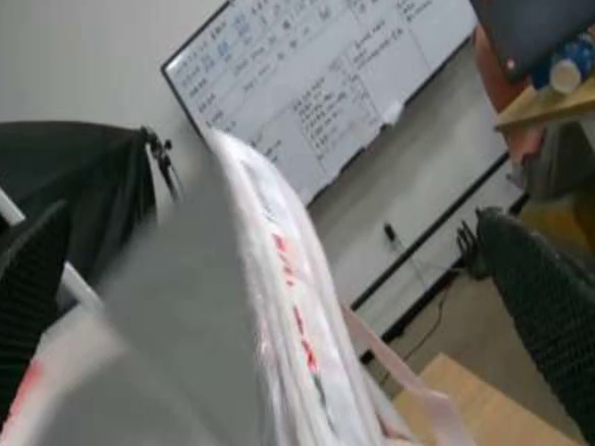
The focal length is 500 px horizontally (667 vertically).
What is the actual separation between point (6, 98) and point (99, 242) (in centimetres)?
166.3

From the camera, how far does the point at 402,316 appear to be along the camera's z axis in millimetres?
3069

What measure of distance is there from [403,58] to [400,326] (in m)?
1.174

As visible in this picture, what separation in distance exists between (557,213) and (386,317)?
135.3 centimetres

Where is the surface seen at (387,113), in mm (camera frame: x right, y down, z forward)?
(462, -432, 2681)

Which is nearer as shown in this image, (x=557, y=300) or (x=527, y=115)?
(x=557, y=300)

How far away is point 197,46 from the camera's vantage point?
250.1cm

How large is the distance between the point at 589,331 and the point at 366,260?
9.642ft

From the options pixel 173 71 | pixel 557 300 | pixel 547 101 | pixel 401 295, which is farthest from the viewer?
pixel 401 295

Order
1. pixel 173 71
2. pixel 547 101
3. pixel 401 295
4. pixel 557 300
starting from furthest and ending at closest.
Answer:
pixel 401 295
pixel 173 71
pixel 547 101
pixel 557 300

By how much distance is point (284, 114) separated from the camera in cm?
258.1

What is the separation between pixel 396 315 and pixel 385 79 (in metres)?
1.052

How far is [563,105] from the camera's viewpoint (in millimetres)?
1179

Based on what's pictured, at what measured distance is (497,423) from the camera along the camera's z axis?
590 mm

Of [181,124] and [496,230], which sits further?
[181,124]

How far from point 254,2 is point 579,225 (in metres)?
1.629

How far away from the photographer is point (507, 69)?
1.154 m

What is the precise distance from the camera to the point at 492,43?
1154 mm

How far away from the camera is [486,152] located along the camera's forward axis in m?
3.121

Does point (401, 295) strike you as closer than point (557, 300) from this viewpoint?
No

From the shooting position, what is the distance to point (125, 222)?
1331 millimetres

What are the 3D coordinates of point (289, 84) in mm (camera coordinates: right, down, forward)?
(-46, -541, 2583)

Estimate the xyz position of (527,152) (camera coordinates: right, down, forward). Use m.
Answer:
(0.758, -0.179, 1.766)
